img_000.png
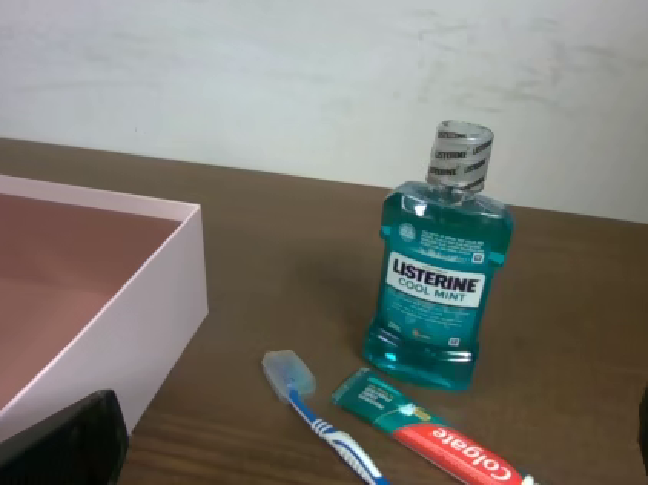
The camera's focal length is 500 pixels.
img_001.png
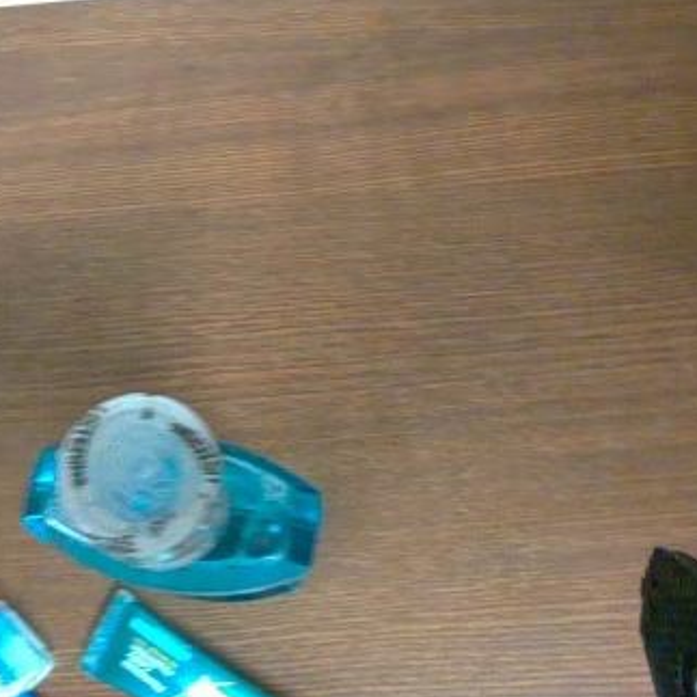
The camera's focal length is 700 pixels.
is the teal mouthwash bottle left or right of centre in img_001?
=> left
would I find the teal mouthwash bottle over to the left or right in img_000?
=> right
